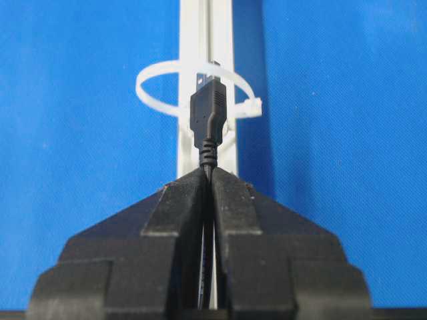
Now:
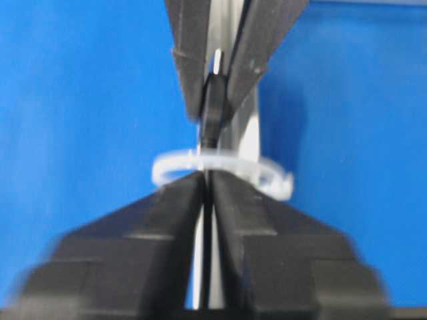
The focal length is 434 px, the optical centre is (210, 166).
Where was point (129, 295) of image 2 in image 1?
on the gripper
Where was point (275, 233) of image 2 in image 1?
on the gripper
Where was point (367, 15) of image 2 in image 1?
out of view
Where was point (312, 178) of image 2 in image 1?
[285, 116]
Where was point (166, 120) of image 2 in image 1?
hidden
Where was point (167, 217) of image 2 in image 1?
on the gripper
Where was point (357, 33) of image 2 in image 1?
out of view
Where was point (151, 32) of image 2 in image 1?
out of view
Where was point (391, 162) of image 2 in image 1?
[356, 101]
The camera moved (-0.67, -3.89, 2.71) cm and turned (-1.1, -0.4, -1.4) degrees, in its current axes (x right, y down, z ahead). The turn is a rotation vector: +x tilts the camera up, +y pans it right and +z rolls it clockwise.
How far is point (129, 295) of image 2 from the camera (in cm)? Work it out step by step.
In image 1: it moves with the camera, so can't triangulate
Estimated depth ≈ 8.0 cm
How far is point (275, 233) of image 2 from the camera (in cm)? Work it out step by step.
In image 1: it moves with the camera, so can't triangulate
Estimated depth ≈ 9.7 cm
